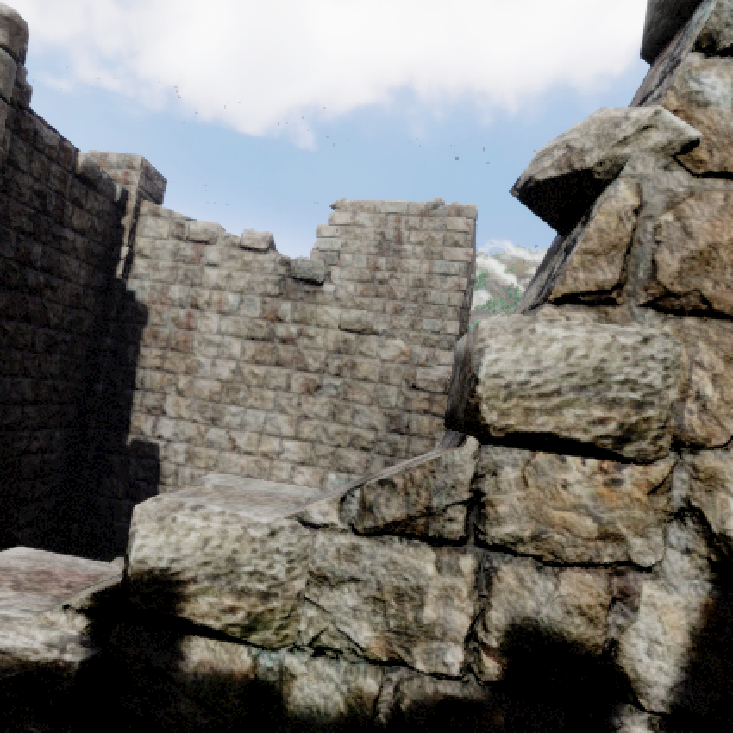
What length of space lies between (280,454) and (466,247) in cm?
849

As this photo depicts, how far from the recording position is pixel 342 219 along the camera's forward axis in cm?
1694

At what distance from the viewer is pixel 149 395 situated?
11.4 m

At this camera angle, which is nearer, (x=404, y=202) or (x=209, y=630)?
(x=209, y=630)

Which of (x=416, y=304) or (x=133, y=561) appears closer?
(x=133, y=561)

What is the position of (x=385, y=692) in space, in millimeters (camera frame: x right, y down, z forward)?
(65, 1189, 1949)

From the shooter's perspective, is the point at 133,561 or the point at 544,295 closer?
the point at 133,561

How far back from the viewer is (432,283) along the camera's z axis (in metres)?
16.2

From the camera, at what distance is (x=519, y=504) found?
202cm

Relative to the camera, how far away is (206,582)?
195 cm

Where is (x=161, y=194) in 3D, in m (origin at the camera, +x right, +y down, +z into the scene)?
(-4.88, -4.04, 12.90)

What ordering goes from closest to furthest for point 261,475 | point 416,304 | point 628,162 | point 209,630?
point 209,630, point 628,162, point 261,475, point 416,304

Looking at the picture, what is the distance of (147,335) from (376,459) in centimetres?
558

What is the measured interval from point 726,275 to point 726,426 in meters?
0.53

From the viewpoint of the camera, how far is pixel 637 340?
204cm

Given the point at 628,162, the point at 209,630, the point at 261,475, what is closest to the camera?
the point at 209,630

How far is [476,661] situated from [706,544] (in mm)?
893

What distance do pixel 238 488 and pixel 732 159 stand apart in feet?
7.49

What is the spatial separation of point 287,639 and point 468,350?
131 centimetres

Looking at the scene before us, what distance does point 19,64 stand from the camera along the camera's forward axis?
7964mm

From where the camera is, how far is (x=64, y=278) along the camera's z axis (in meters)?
10.0

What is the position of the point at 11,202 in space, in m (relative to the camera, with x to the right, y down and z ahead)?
(-5.68, -2.60, 8.48)

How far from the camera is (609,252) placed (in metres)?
2.11
